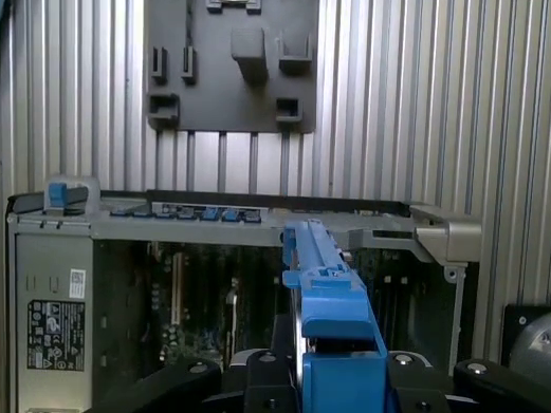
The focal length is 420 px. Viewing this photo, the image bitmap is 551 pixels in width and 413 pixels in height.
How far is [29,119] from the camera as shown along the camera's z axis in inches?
20.18

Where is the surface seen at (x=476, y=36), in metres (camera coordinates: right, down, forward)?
(0.252, -0.214, 0.513)

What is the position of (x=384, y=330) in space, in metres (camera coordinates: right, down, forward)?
(0.137, 0.156, 0.525)

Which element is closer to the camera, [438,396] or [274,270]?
[438,396]

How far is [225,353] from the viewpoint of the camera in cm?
52.6

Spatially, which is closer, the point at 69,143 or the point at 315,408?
the point at 315,408

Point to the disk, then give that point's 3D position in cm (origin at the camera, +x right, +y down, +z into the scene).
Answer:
(330, 297), at (1.5, 2.5, 11.7)

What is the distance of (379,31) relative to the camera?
0.511m

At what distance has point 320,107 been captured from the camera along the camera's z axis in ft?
1.694

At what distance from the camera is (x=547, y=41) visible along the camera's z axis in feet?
1.689

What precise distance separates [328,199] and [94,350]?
0.977 ft

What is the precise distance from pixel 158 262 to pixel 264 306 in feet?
0.462

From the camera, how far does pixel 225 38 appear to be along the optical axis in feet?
1.645

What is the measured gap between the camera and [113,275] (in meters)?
0.418

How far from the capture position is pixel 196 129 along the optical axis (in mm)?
513

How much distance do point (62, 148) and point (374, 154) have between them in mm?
385

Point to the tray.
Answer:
(234, 80)

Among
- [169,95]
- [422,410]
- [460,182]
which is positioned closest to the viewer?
[422,410]

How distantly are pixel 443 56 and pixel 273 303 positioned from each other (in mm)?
374
